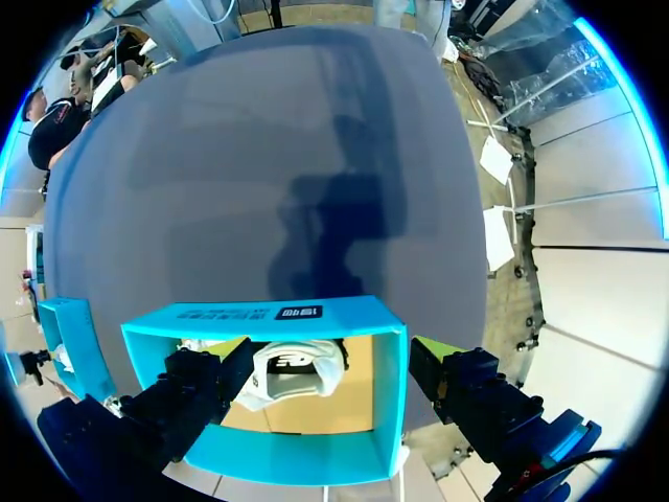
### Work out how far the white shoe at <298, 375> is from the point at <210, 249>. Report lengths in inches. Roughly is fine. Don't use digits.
Ten inches.

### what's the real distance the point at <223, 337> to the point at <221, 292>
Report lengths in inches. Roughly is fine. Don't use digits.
Six inches.

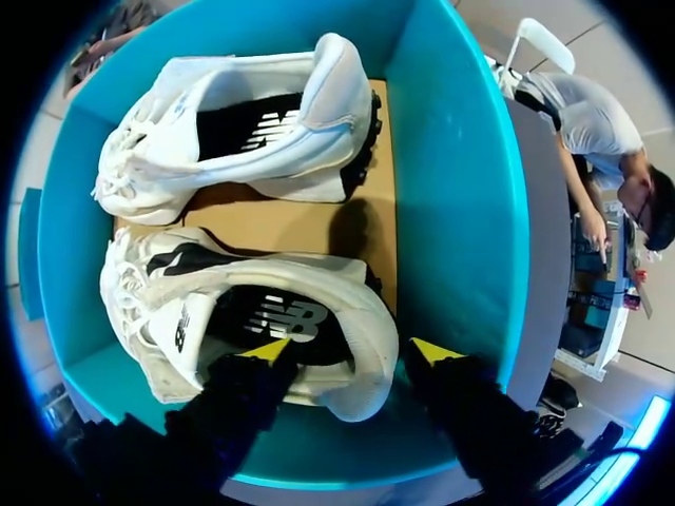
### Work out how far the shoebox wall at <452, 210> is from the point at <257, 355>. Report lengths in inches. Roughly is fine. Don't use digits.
Four inches.

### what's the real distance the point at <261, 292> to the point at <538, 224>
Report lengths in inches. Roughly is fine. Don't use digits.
Thirteen inches.

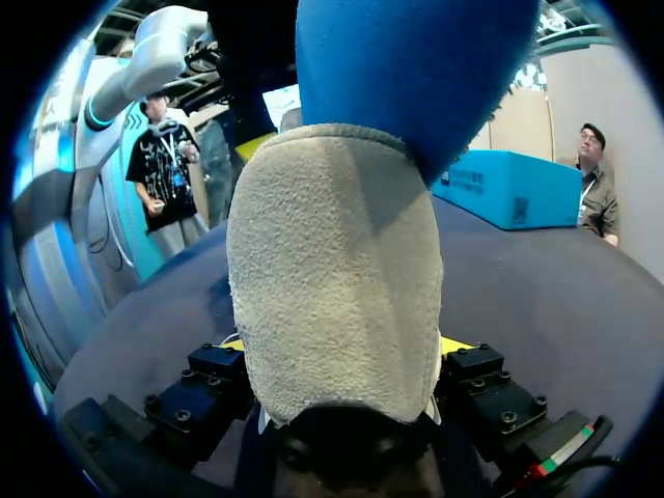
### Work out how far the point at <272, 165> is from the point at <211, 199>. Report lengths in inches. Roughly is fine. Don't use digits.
One hundred two inches.

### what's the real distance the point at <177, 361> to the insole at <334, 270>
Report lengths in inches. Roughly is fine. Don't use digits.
Seven inches.

